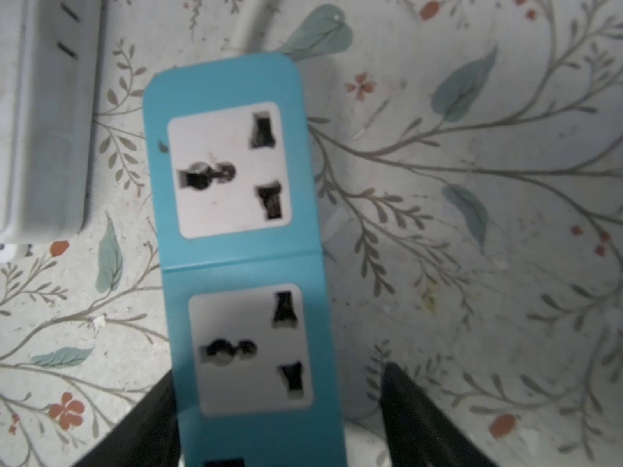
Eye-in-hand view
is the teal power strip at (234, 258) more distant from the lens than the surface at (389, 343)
no
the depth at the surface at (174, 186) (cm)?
7.4 cm
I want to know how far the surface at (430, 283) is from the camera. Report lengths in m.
0.108 m
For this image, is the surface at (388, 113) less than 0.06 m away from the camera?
no
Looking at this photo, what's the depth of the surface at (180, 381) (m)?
0.075 m
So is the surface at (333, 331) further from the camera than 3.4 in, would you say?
yes
